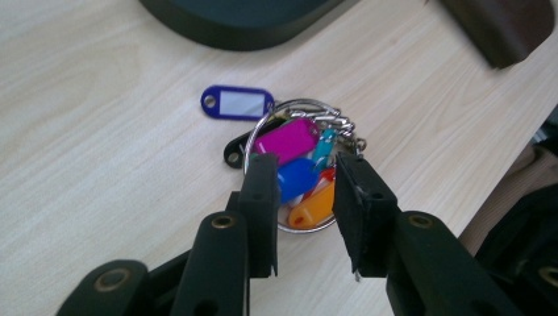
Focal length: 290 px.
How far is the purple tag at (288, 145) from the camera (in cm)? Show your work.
Actual size ~ 2.0 cm
Edges: (280, 128), (295, 157)
Size in pixels = sqrt((295 - 280)**2 + (157 - 128)**2) = 33 px
Distance from the camera = focal length * actual size / size in pixels = 290 * 2.0 / 33 = 17.6 cm
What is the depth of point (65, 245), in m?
0.154
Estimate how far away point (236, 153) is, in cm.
17.7
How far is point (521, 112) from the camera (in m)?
0.265
